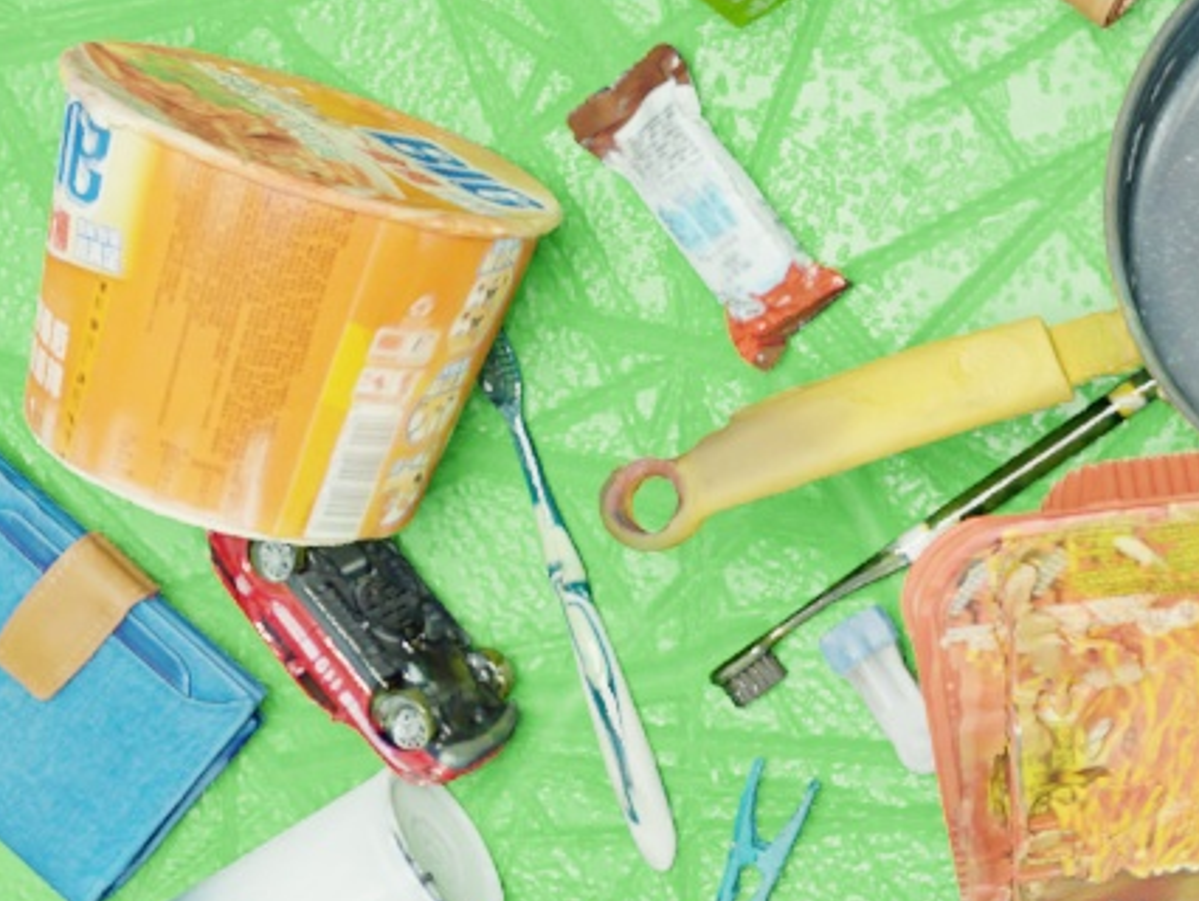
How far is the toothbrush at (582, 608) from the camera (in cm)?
84.0
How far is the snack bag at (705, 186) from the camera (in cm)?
81.9
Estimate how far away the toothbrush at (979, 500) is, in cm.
82.9
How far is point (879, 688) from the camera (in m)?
0.818
